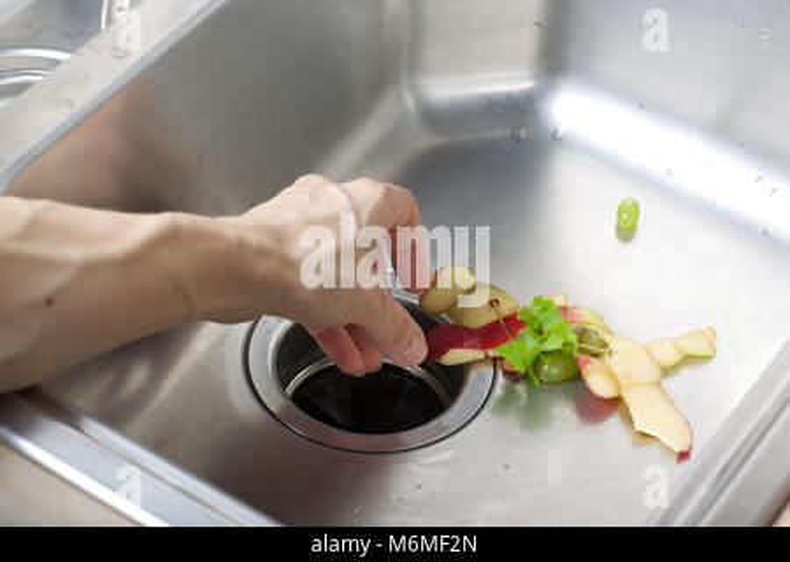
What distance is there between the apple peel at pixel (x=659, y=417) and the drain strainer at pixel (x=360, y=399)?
14.7cm
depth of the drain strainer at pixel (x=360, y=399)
68.8cm
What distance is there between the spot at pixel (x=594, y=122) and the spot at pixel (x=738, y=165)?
7.7cm
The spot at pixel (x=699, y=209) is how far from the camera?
71.4cm
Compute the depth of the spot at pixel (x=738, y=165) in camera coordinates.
71.7cm
